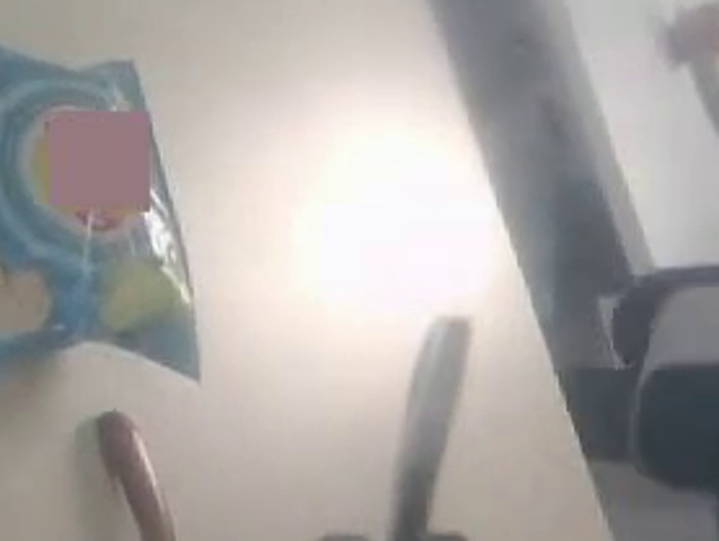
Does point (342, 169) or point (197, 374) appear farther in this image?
point (342, 169)

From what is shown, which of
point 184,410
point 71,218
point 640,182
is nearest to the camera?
point 71,218

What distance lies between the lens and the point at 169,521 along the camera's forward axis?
47.0 centimetres

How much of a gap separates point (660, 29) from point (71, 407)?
4.830ft

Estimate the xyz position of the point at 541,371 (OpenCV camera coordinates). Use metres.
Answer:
(0.132, 0.073, 0.911)

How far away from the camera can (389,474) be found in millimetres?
654

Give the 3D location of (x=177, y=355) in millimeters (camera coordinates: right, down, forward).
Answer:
(-67, 32, 472)

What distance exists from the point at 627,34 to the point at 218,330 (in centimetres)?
112.3

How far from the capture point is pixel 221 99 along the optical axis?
63.4 cm

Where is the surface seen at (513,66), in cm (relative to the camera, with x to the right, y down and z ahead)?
(16.5, -21.8, 136.3)

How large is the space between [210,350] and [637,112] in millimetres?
1014

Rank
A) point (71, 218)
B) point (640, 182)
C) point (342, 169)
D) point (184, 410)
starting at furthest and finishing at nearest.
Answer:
point (640, 182)
point (342, 169)
point (184, 410)
point (71, 218)

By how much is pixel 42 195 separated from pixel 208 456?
5.74 inches

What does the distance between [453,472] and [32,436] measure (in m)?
0.332

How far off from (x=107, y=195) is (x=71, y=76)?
1.84 inches

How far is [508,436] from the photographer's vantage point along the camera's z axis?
0.809 metres

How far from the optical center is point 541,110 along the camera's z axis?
1.361 metres

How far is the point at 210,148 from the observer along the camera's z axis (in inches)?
24.02

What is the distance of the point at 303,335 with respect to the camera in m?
0.625

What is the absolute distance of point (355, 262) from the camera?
704 millimetres

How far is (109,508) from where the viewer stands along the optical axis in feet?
1.514

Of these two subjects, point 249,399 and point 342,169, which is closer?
point 249,399
